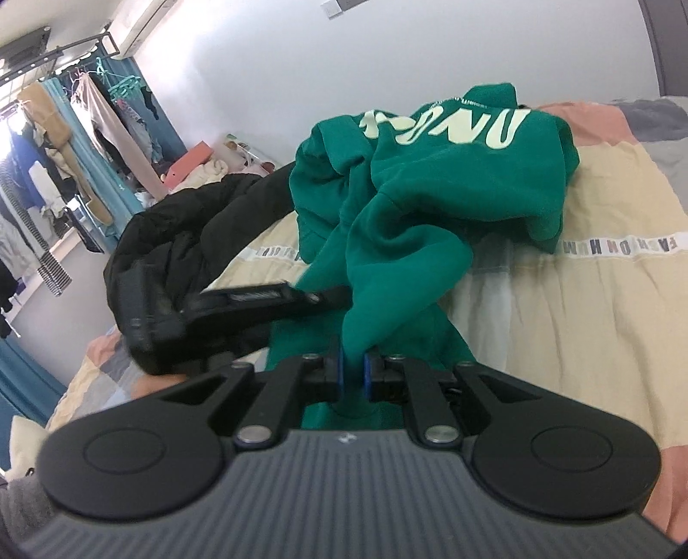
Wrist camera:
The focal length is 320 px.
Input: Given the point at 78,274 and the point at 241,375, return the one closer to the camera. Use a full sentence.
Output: Weighing the point at 78,274 against the point at 241,375 for camera distance, the nearer is the point at 241,375.
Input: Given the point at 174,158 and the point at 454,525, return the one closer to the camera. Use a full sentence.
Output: Weighing the point at 174,158 against the point at 454,525 for camera distance, the nearer is the point at 454,525.
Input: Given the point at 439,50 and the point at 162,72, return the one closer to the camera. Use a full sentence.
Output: Weighing the point at 439,50 against the point at 162,72 for camera distance, the nearer is the point at 439,50.
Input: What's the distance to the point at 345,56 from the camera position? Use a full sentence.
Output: Along the camera's viewing axis, the point at 345,56 is 1.40 m out.
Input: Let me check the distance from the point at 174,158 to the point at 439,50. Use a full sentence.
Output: As the crow flies, the point at 174,158 to the point at 439,50 is 1.95 m.
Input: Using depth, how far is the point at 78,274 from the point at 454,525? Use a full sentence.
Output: A string stretched from the point at 78,274 to the point at 454,525 would measure 2.10 m.
